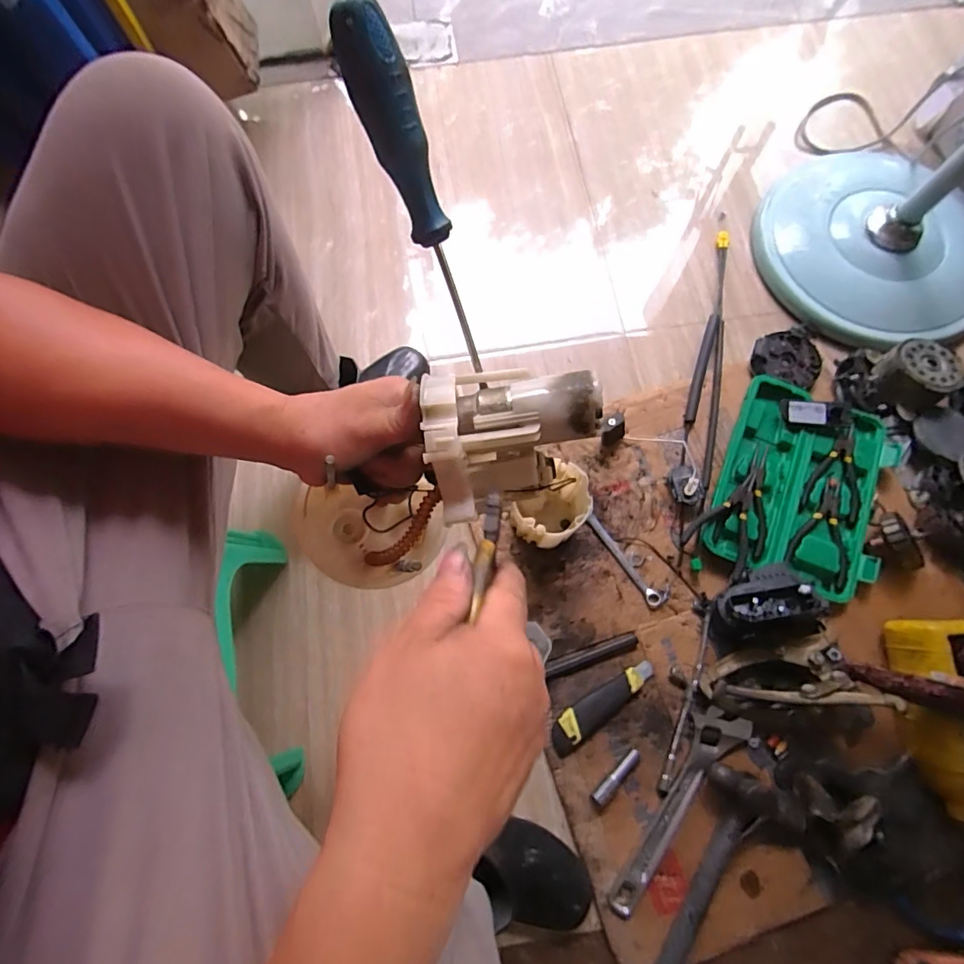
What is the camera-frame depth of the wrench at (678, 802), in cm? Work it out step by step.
Edges: (740, 718), (610, 910)
Real size across the line of sight ≈ 29.0 cm
Size in the image = √((740 - 610)² + (910 - 718)²) = 232 px
Focal length ≈ 490 px
Distance = focal length · real size / size in the image = 490 · 29.0 / 232 = 61.2 cm
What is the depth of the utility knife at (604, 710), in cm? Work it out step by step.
Edges: (551, 744), (652, 666)
Real size across the line of sight ≈ 16.9 cm
Size in the image = √((652 - 551)² + (744 - 666)²) = 128 px
Distance = focal length · real size / size in the image = 490 · 16.9 / 128 = 64.7 cm
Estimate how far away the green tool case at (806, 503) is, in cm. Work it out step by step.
Edges: (798, 388), (731, 563)
Real size across the line of sight ≈ 27.7 cm
Size in the image = √((798 - 731)² + (563 - 388)²) = 187 px
Distance = focal length · real size / size in the image = 490 · 27.7 / 187 = 72.6 cm
